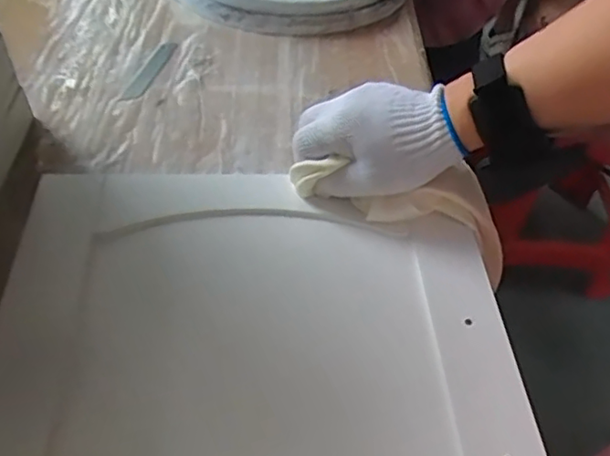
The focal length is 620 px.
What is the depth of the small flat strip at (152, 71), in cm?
62.5
